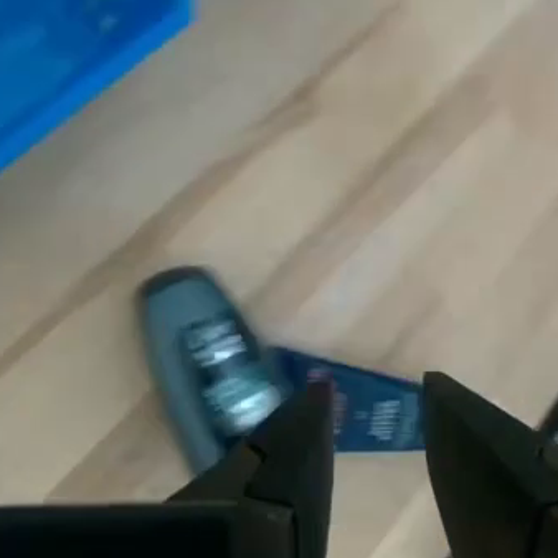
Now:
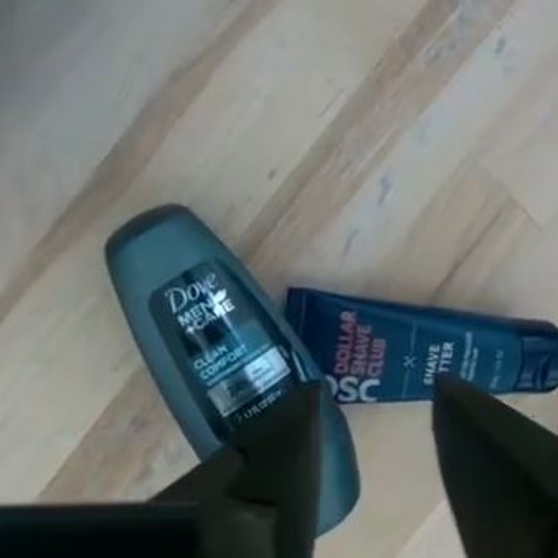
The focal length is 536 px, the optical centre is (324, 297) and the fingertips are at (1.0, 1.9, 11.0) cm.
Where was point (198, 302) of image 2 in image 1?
[210, 345]
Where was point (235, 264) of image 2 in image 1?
[241, 318]
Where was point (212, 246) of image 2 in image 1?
[224, 302]
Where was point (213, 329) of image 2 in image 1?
[223, 365]
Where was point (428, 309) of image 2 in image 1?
[376, 374]
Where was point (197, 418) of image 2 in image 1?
[201, 438]
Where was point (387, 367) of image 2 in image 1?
[347, 418]
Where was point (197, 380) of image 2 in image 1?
[205, 406]
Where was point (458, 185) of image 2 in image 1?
[401, 281]
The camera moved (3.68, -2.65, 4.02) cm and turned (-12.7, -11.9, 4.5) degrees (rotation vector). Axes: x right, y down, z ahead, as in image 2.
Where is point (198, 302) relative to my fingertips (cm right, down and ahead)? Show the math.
Match in image 1: (210, 345)
Lens distortion: small
Corrected for the turn = (210, 345) rotated by (12.7, 11.9, -4.5) degrees = (322, 230)
Shift in x = 322 − 198 = 124 px
Pixels from centre = 322 − 324 = -2 px
Depth = (focal length × move right − pixels from centre × move ahead) / shift = (536 × 3.68 − (-2) × 4.02) / 124 = (1972.48 − (-8.04)) / 124 = 1980.52 / 124 = 16.0 cm
Right of the camera = (x − centre x) × depth / focal length = (198 − 324) × 16.0 / 536 = -3.8 cm
Down from the camera = (y − centre y) × depth / focal length = (302 − 297) × 16.0 / 536 = 0.1 cm
From the fingertips = (right, down, depth) − fingertips = (-3.8, 0.1, 16.0) − (1.0, 1.9, 11.0) = (-4.8, -1.8, 5.0) cm
Would closing now pinch that exact spot? no
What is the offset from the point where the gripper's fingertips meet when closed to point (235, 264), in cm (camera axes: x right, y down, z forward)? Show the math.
Match in image 1: (241, 318)
Lens distortion: small
Corrected for the turn = (241, 318) rotated by (12.7, 11.9, -4.5) degrees = (350, 200)
Shift in x = 350 − 235 = 115 px
Pixels from centre = 350 − 324 = 26 px
Depth = (focal length × move right − pixels from centre × move ahead) / shift = (536 × 3.68 − 26 × 4.02) / 115 = (1972.48 − 104.52) / 115 = 1867.96 / 115 = 16.2 cm
Right of the camera = (x − centre x) × depth / focal length = (235 − 324) × 16.2 / 536 = -2.7 cm
Down from the camera = (y − centre y) × depth / focal length = (264 − 297) × 16.2 / 536 = -1.0 cm
From the fingertips = (right, down, depth) − fingertips = (-2.7, -1.0, 16.2) − (1.0, 1.9, 11.0) = (-3.7, -2.9, 5.2) cm
Would closing now pinch that exact spot? no
